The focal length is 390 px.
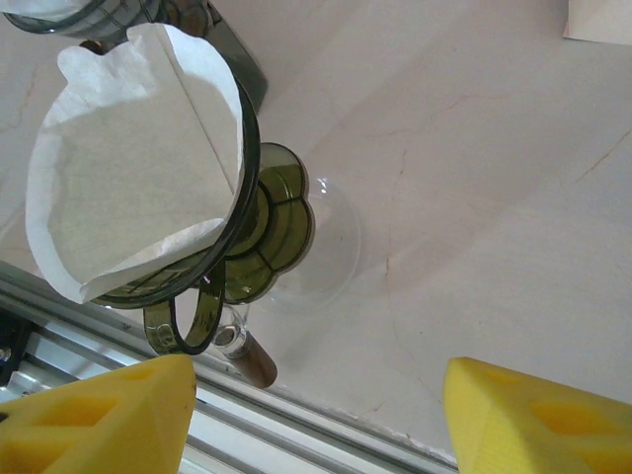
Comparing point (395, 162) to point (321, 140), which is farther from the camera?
point (321, 140)

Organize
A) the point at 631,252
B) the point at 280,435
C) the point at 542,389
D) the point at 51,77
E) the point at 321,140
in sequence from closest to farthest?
the point at 542,389 < the point at 631,252 < the point at 280,435 < the point at 321,140 < the point at 51,77

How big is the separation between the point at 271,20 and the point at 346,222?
21.8cm

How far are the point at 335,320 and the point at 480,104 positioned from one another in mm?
203

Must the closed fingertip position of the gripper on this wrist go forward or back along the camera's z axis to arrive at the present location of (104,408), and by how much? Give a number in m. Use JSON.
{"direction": "back", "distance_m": 0.023}

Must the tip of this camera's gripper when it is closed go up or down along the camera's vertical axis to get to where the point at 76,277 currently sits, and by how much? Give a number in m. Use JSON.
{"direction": "up", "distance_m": 0.018}

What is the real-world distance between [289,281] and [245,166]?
200 millimetres

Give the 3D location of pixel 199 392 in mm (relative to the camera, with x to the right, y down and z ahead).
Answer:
(-97, 132, 328)

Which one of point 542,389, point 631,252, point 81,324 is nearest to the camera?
point 542,389

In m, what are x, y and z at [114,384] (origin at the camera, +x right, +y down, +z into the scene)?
(-0.039, 0.029, 0.075)

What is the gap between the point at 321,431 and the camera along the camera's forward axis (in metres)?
0.292

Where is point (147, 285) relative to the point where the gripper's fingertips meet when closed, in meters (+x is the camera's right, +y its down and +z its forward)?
(-0.060, -0.016, 0.043)

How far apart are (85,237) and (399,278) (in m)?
0.211

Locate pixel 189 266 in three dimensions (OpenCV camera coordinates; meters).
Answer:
(-0.043, 0.010, 0.132)

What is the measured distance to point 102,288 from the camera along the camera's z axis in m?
0.134

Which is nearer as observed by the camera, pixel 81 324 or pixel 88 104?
pixel 88 104

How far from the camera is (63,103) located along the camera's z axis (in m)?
0.157

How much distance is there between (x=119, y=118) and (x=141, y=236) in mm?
53

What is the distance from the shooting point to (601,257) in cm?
25.7

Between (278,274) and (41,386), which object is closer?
(278,274)

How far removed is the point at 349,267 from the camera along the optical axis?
1.012 ft

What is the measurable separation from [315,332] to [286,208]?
13.6 cm

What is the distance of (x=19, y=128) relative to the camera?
1.506 feet

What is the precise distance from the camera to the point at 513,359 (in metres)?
0.262

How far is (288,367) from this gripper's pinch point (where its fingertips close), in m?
0.227

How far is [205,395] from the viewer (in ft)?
1.066

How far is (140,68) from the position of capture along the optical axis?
15.1 cm
